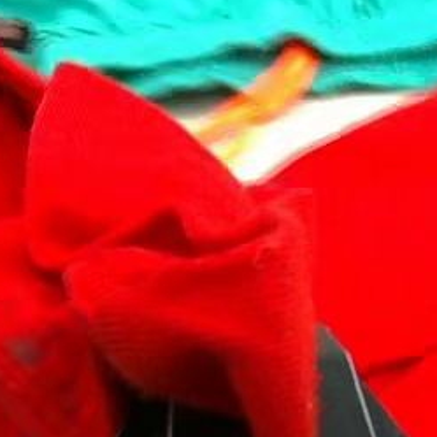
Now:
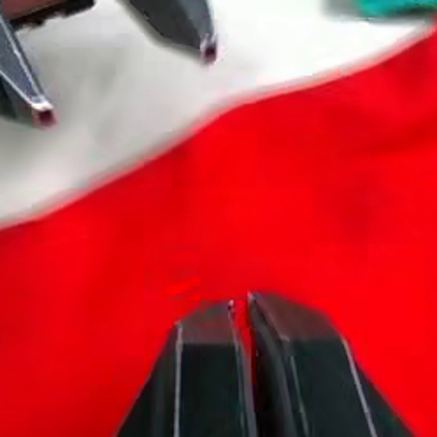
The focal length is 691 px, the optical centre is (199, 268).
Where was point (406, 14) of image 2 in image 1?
hidden
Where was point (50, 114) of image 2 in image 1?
moved
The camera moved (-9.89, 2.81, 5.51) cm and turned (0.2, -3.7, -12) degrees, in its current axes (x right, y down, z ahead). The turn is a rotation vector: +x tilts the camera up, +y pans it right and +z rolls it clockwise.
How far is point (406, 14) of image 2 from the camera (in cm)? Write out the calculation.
Same point in image 1: hidden, so can't triangulate
Estimated depth ≈ 28.6 cm
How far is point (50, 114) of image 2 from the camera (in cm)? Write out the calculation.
Same point in image 1: it moved, so can't triangulate
Estimated depth ≈ 15.8 cm
